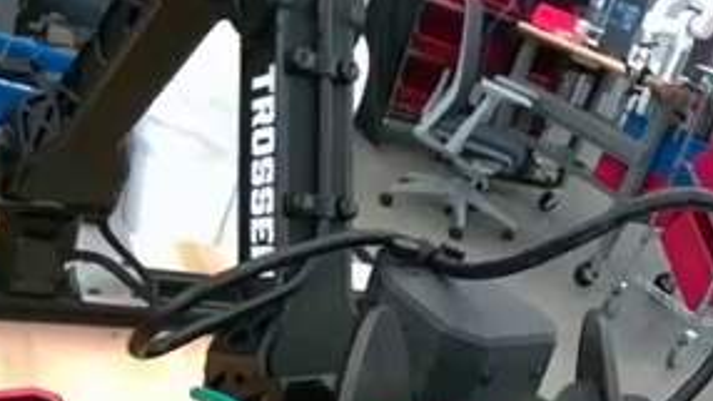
How far is the spot at <482, 339> from me, looking through this camera?
Approximately 0.26 m
What's the camera depth reading for the spot at <594, 143>?
Approximately 3.60 m
Can you tell if the spot at <661, 13> is closer to the camera than the spot at <484, 372>?
No
From this vantage point, how far off is the spot at <484, 217>?
Approximately 3.95 m
Depth estimate for the spot at <432, 190>, please.
Approximately 3.96 m
What depth does the camera see the spot at <629, 93> at?
Approximately 3.52 m
